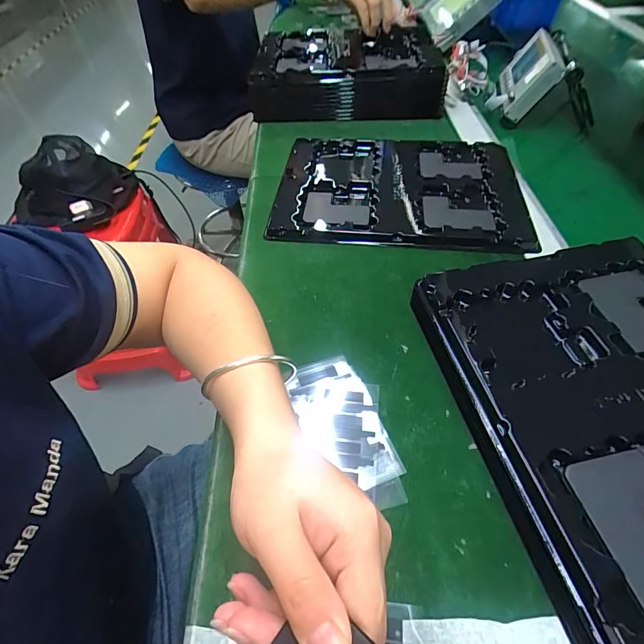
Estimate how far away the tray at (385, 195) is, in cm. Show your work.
Edges: (268, 216), (535, 230)
Real size ≈ 34.2 cm
Size in pixels = √((535 - 268)² + (230 - 216)²) = 267 px
Focal length ≈ 390 px
Distance from the camera = focal length · real size / size in pixels = 390 · 34.2 / 267 = 50.0 cm
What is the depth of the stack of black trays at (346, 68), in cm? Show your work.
Edges: (250, 76), (446, 72)
Real size ≈ 35.1 cm
Size in pixels = √((446 - 250)² + (76 - 72)²) = 196 px
Distance from the camera = focal length · real size / size in pixels = 390 · 35.1 / 196 = 69.8 cm
